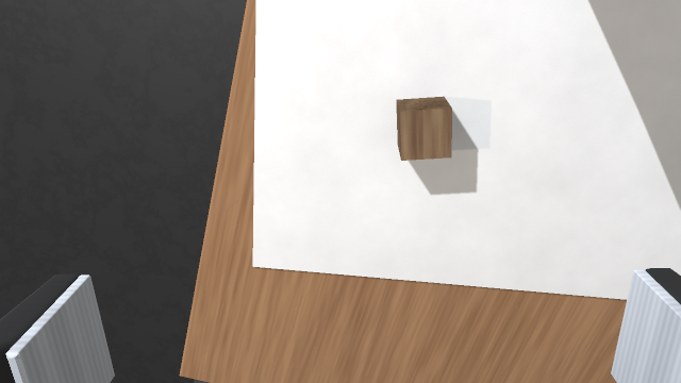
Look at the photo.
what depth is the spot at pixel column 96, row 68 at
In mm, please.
1095 mm
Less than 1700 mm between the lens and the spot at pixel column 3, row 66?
Yes
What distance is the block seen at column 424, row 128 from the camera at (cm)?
36.1 cm
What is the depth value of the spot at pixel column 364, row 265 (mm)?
453 mm
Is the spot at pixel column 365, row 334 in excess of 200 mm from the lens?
Yes
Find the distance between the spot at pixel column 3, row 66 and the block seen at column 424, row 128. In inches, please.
43.8 in
